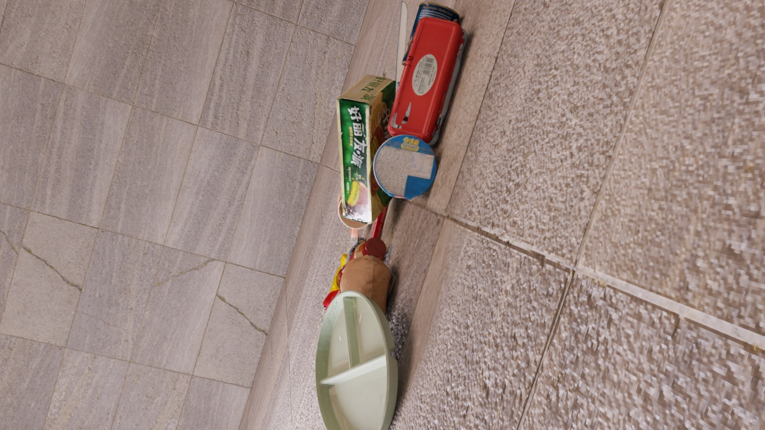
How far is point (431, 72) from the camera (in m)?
0.859
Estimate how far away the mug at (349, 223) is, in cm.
123.4
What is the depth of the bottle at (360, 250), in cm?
103.6
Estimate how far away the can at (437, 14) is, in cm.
98.2
